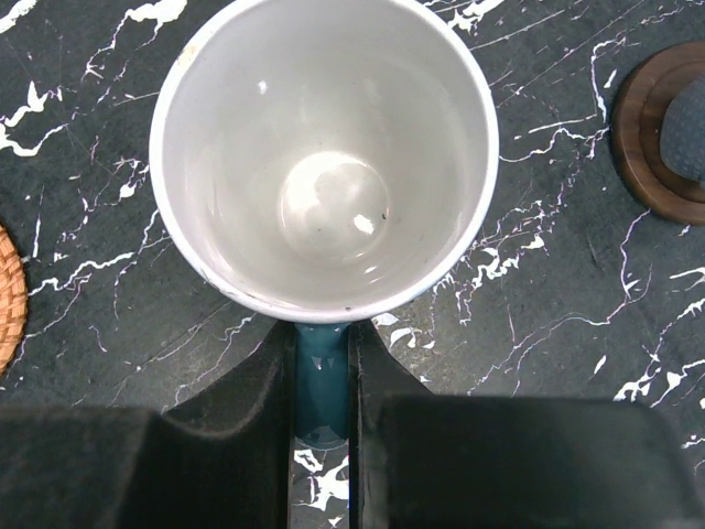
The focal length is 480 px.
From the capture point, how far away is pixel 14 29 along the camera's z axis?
211mm

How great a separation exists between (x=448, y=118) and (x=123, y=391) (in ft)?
0.60

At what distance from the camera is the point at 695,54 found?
0.762ft

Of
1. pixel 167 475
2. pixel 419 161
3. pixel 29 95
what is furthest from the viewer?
pixel 29 95

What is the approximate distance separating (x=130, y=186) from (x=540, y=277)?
195 mm

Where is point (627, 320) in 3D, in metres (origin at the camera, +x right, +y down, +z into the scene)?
(0.135, 0.027, 0.233)

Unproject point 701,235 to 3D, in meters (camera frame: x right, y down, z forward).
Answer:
(0.175, -0.015, 0.238)

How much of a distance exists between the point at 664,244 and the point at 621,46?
0.10 metres

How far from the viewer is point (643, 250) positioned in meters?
0.23

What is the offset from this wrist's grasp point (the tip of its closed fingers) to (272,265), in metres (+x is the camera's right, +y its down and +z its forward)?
(-0.013, -0.019, -0.022)

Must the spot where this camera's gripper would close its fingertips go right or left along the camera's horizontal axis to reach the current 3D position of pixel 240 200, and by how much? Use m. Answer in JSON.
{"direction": "left", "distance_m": 0.021}

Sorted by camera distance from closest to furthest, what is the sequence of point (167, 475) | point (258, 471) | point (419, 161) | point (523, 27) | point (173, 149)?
point (167, 475) < point (258, 471) < point (173, 149) < point (419, 161) < point (523, 27)

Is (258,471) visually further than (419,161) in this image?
No

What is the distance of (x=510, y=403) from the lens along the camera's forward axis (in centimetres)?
3.4

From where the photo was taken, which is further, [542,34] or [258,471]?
[542,34]

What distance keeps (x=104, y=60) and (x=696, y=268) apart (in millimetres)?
300

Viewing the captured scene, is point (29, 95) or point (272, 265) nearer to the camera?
point (272, 265)

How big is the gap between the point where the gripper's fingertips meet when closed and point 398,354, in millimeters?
83

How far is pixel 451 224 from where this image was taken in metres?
0.12

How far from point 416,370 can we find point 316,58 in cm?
14.8

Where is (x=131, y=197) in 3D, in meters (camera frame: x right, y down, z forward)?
(-0.099, -0.030, 0.214)

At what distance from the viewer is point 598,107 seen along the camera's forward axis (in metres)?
0.23

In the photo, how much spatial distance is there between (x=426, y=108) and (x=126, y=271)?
0.16 m

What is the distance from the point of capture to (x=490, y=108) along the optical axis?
0.365 feet

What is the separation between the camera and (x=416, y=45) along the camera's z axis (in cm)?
11.5

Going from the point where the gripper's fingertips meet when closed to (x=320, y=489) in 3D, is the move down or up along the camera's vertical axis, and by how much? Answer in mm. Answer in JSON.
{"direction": "down", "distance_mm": 85}

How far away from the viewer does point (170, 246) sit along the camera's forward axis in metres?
0.21
